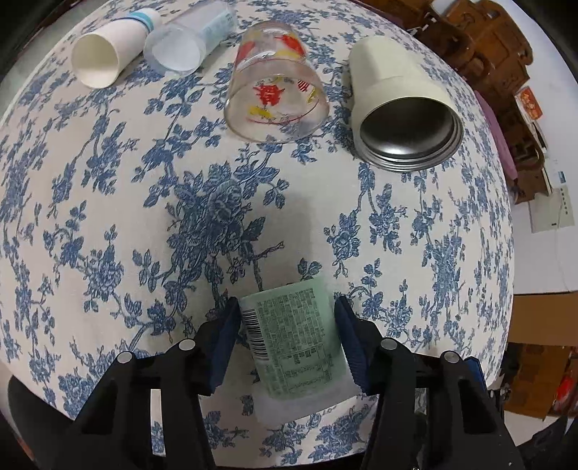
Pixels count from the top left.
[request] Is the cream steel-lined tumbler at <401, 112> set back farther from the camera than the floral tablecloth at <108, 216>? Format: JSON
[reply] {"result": true}
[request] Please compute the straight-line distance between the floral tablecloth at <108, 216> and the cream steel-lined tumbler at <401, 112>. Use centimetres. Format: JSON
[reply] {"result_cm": 25.0}
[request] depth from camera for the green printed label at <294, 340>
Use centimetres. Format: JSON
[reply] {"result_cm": 9.8}
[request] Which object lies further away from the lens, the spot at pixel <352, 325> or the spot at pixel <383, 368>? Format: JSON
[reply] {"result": "spot at pixel <352, 325>"}
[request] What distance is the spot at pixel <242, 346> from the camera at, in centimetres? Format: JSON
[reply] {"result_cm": 13.1}
